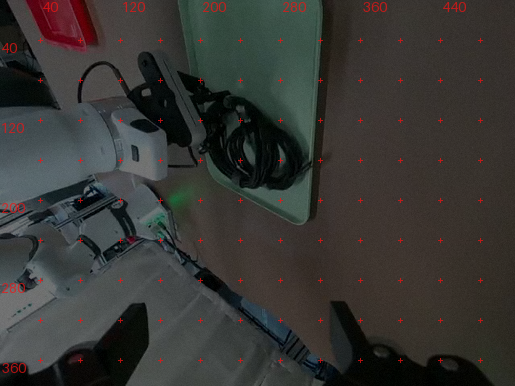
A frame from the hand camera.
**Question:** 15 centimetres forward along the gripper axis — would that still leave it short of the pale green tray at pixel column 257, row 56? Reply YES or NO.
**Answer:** YES

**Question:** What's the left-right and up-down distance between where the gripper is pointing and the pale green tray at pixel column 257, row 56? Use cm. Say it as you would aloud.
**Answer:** one centimetre to the right; twenty-two centimetres up

